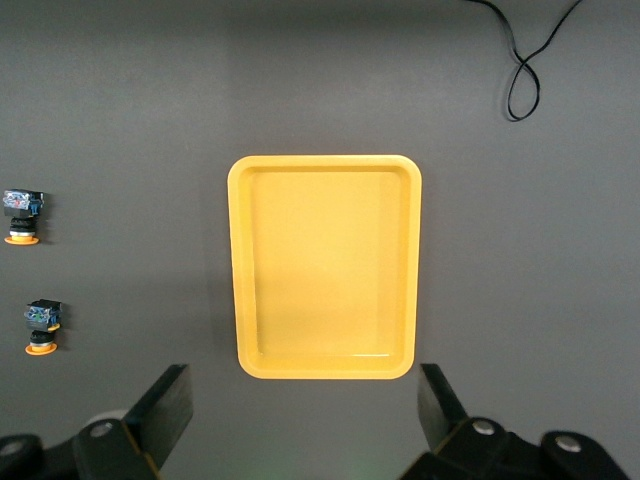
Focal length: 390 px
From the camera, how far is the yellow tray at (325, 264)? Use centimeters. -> 57.8 centimeters.
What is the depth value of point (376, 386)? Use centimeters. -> 61.9 centimeters.
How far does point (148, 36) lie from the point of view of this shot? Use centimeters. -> 52.1 centimeters.
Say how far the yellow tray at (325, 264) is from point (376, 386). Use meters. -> 0.219 meters.
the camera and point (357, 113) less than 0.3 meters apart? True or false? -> False.
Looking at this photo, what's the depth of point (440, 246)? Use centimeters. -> 56.9 centimeters.
